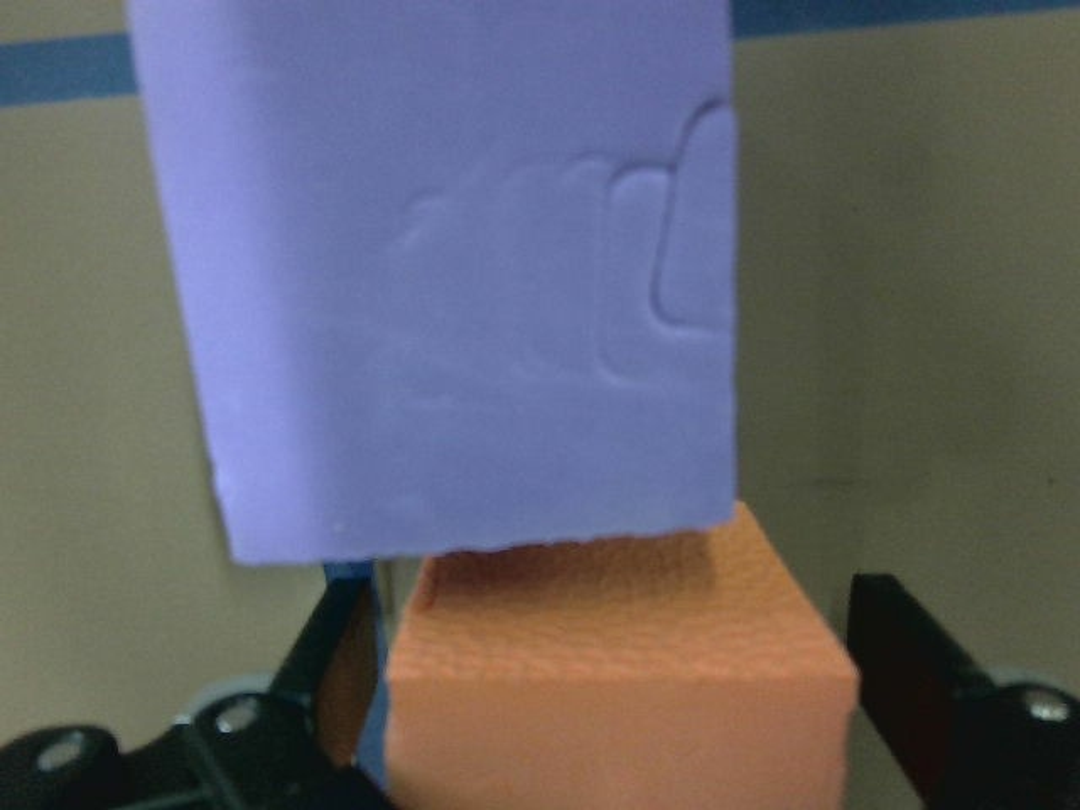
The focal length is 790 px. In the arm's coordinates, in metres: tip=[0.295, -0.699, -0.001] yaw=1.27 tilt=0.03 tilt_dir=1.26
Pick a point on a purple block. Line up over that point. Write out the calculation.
Purple block: pixel (456, 270)
Where the gripper would land: (611, 594)
Offset right in the picture ≈ -0.021 m
Offset up in the picture ≈ 0.067 m
Picture right, in the arm's axes = (cos(yaw), sin(yaw)) = (cos(1.27), sin(1.27)) = (0.296, 0.955)
Picture up, in the arm's axes = (-sin(yaw), cos(yaw)) = (-0.955, 0.296)
Move = offset right × picture right + offset up × picture up = -0.021 × (0.296, 0.955) + 0.067 × (-0.955, 0.296) = (-0.070, 0.000) m
Target = tip + move = (0.295, -0.699) + (-0.070, 0.000) = (0.225, -0.699) m
Length of the move = √((-0.070)² + 0.000²) = 0.070 m
Already lined up (within 0.02 m)? 0.070 ≥ 0.02, so no
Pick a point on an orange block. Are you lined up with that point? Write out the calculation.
Orange block: pixel (616, 674)
Where the gripper would land: (611, 594)
Offset right in the picture ≈ -0.003 m
Offset up in the picture ≈ 0.018 m, after correcting for the viewing angle (in raw pixels, the point is below the landing spot)
Picture right, in the arm's axes = (cos(yaw), sin(yaw)) = (cos(1.27), sin(1.27)) = (0.296, 0.955)
Picture up, in the arm's axes = (-sin(yaw), cos(yaw)) = (-0.955, 0.296)
Move = offset right × picture right + offset up × picture up = -0.003 × (0.296, 0.955) + 0.018 × (-0.955, 0.296) = (-0.018, 0.002) m
Target = tip + move = (0.295, -0.699) + (-0.018, 0.002) = (0.277, -0.697) m
Length of the move = √((-0.018)² + 0.002²) = 0.018 m
Lined up (within 0.02 m)? 0.018 < 0.02, so yes
